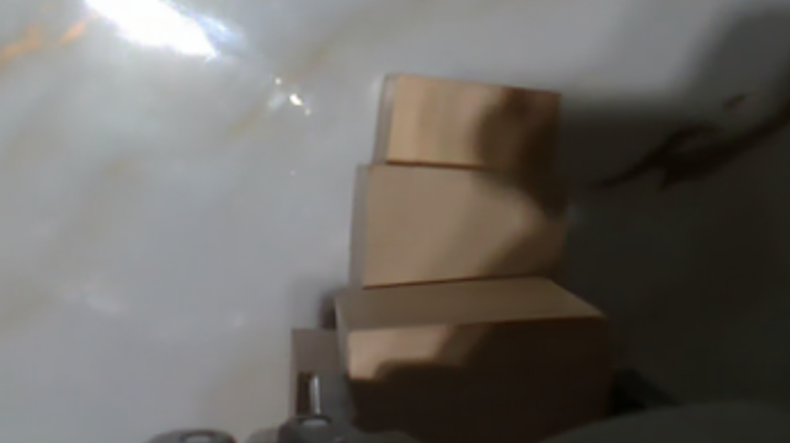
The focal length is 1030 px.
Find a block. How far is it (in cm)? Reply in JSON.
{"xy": [453, 222], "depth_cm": 29.1}
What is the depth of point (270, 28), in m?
0.34
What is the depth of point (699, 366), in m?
0.35
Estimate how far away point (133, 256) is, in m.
0.35
